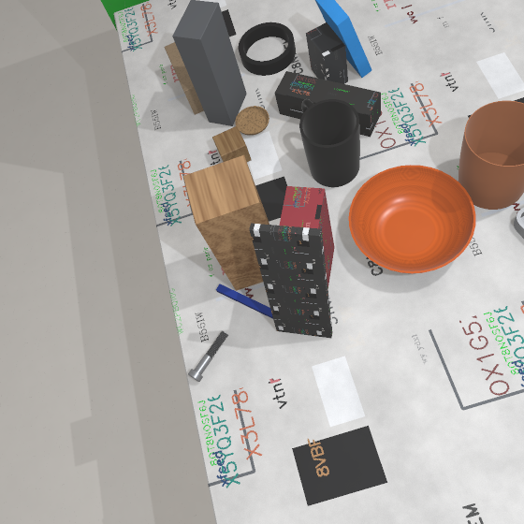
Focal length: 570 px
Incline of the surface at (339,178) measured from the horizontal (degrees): 88 deg
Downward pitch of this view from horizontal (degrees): 63 deg
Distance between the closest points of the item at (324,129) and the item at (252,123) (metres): 0.069 m
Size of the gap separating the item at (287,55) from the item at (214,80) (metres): 0.041 m
